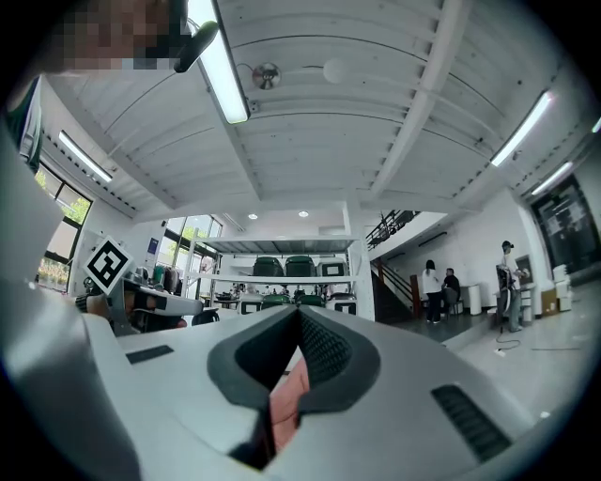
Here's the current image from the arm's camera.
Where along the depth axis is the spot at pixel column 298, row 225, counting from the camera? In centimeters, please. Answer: ~533.3 centimeters
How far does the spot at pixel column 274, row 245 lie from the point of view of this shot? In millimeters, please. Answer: ~1740 millimeters
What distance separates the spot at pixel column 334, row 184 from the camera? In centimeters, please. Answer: ~218.1 centimeters
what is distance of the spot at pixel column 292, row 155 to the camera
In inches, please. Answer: ~66.1 inches
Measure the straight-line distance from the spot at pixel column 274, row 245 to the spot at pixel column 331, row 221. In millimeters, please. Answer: ~3908 millimeters
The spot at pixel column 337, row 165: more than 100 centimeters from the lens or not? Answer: yes
